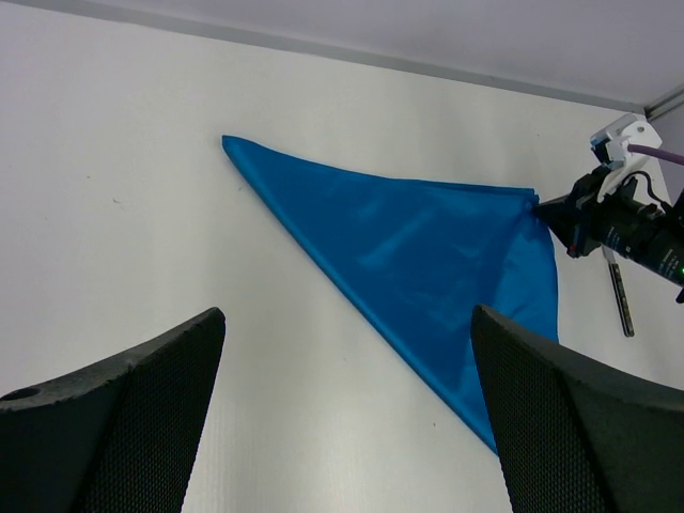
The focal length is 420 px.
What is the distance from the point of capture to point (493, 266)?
1.919 ft

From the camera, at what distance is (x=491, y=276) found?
1.903 ft

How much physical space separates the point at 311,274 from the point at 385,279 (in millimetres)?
93

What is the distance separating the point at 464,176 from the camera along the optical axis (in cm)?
61.2

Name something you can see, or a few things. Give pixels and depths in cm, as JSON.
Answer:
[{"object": "knife", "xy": [619, 299], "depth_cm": 65.4}]

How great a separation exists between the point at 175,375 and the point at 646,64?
0.904 meters

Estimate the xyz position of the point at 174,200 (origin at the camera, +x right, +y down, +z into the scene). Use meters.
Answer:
(-0.192, -0.065, 0.463)

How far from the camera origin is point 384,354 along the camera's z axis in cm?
50.0

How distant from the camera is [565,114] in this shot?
73.0cm

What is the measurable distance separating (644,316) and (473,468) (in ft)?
1.313

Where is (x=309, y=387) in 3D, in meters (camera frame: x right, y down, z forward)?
(-0.042, 0.141, 0.459)

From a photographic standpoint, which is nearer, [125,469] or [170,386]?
[125,469]

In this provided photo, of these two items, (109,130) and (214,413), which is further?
(109,130)

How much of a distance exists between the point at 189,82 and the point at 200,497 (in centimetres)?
46.0

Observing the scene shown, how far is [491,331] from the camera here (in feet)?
0.416

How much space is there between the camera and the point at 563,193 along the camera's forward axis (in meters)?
0.675

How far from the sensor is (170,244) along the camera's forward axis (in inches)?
17.71

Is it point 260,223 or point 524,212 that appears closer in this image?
point 260,223
